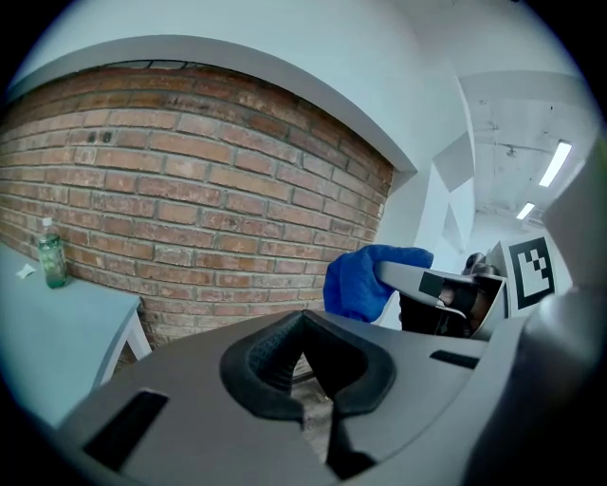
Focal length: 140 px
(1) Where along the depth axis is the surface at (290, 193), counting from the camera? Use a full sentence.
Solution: The camera is separated from the surface at (290, 193) by 43.1 cm.
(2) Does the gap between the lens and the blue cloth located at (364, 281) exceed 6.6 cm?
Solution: yes
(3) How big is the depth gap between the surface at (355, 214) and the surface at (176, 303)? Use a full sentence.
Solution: The surface at (355, 214) is more remote from the camera than the surface at (176, 303) by 22.7 cm.
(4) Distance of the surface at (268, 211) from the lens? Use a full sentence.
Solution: The depth of the surface at (268, 211) is 41.6 cm.
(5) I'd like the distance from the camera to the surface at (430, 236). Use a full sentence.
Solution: The z-distance from the camera to the surface at (430, 236) is 51.5 cm.
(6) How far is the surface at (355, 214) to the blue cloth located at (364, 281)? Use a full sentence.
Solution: The distance from the surface at (355, 214) to the blue cloth located at (364, 281) is 48.4 cm.
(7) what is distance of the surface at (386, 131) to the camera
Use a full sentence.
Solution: Seen from the camera, the surface at (386, 131) lies at a depth of 36.0 cm.
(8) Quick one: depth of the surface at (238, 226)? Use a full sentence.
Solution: The estimated depth of the surface at (238, 226) from the camera is 38.8 cm.
